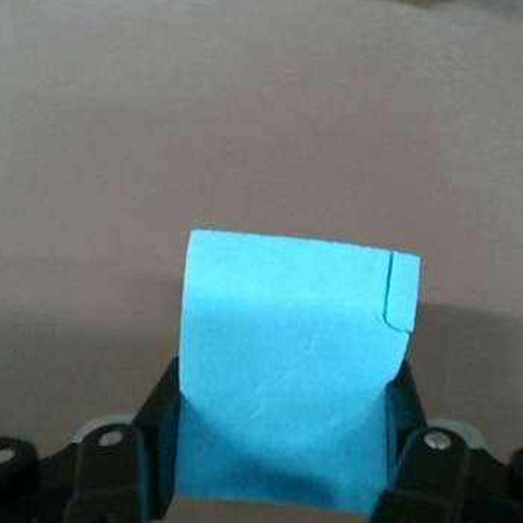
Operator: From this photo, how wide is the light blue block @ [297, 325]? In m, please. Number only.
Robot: 0.049
